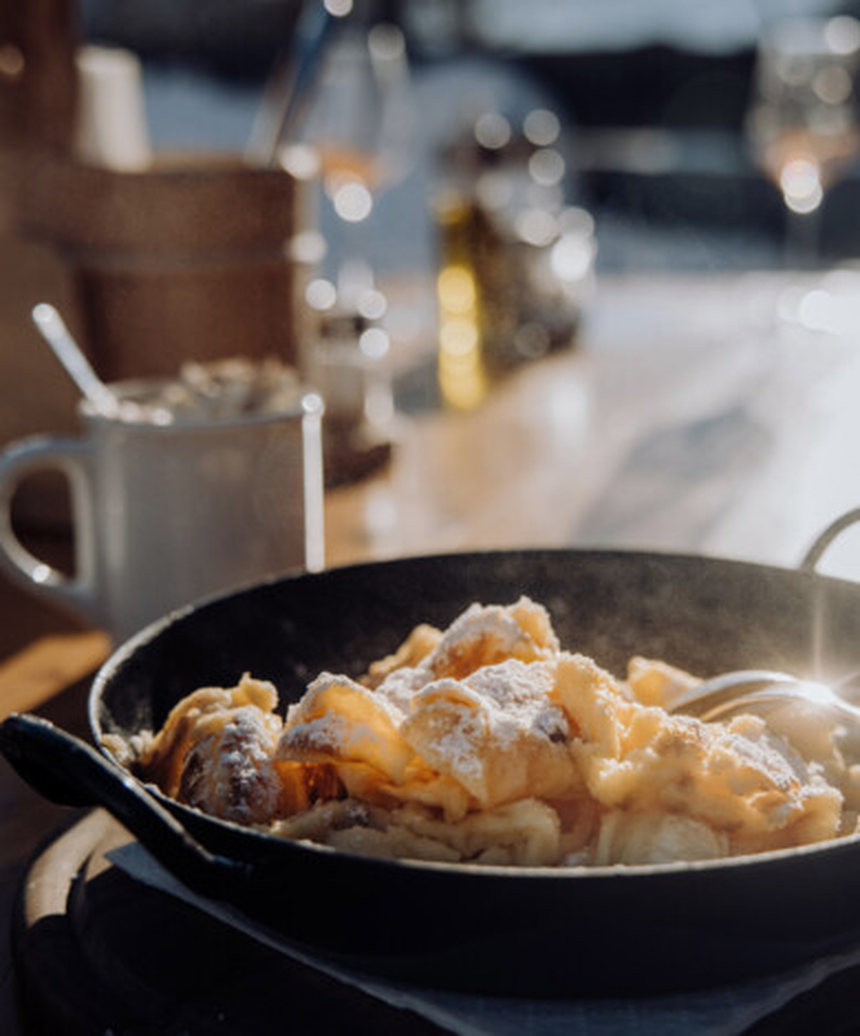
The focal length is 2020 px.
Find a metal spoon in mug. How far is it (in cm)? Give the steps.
Location: (73, 360)
Endpoints: (36, 307), (113, 415)
Apparent size = √((113 − 36)² + (415 − 307)²) = 133 px
Real size ≈ 5.4 cm
Depth = focal length × real size ÷ apparent size = 2020 × 5.4 ÷ 133 = 82.0 cm
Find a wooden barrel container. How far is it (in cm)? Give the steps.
Location: (173, 259)
Endpoints: (23, 212), (292, 296)
Apparent size = √((292 − 23)² + (296 − 212)²) = 282 px
Real size ≈ 13.3 cm
Depth = focal length × real size ÷ apparent size = 2020 × 13.3 ÷ 282 = 95.3 cm
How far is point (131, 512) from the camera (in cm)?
78.4
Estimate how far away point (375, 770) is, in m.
0.60
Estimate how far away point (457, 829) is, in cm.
58.6
